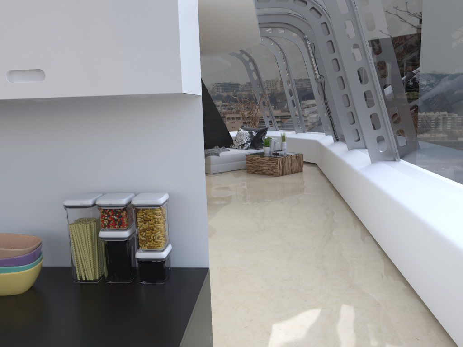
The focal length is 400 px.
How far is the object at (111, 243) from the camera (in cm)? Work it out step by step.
Edge pixels: (69, 237), (168, 237)
Real size ≈ 36.8 cm
Apparent size = 168 − 69 = 99 px
Distance = focal length × real size ÷ apparent size = 400 × 36.8 ÷ 99 = 148.7 cm
